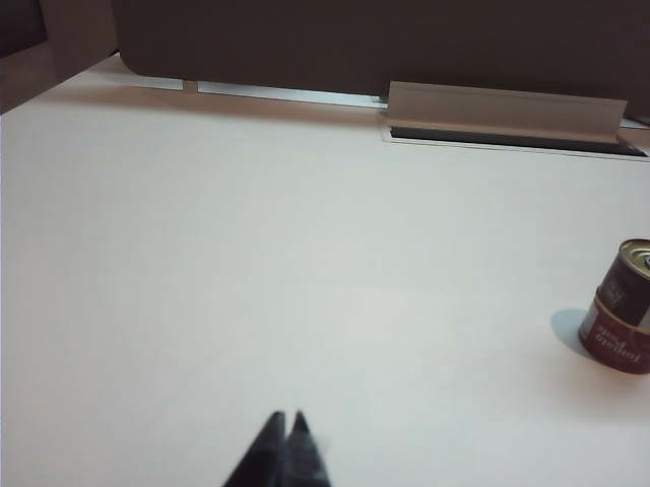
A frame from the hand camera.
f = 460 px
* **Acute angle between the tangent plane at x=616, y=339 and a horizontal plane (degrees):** 84
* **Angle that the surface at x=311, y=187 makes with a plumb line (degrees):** 90
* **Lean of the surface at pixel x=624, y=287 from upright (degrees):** 6
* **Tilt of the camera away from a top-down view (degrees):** 57
